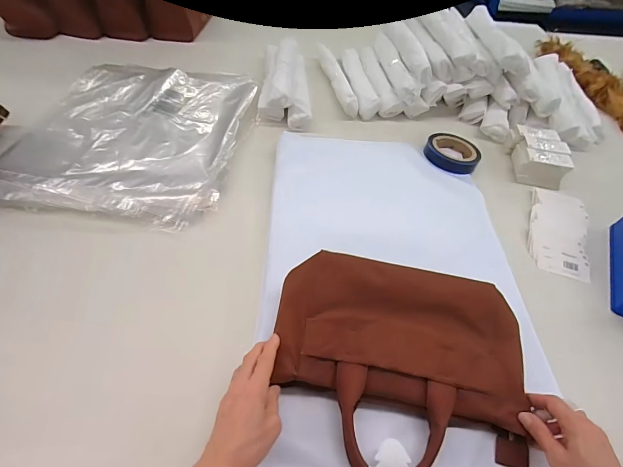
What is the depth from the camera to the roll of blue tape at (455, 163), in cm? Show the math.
Edge pixels: (426, 141), (478, 164)
Actual size across the line of sight ≈ 11.8 cm
Size in the image = √((478 − 426)² + (164 − 141)²) = 57 px
Focal length ≈ 350 px
Distance from the camera = focal length × actual size ÷ size in the image = 350 × 11.8 ÷ 57 = 72.5 cm
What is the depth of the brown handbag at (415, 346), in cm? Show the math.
Edge pixels: (273, 368), (524, 368)
Actual size across the line of sight ≈ 29.8 cm
Size in the image = 524 − 273 = 251 px
Distance from the camera = focal length × actual size ÷ size in the image = 350 × 29.8 ÷ 251 = 41.6 cm
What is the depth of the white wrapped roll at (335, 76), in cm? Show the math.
Edge pixels: (318, 43), (357, 117)
Actual size across the line of sight ≈ 20.9 cm
Size in the image = √((357 − 318)² + (117 − 43)²) = 84 px
Distance from the camera = focal length × actual size ÷ size in the image = 350 × 20.9 ÷ 84 = 87.1 cm
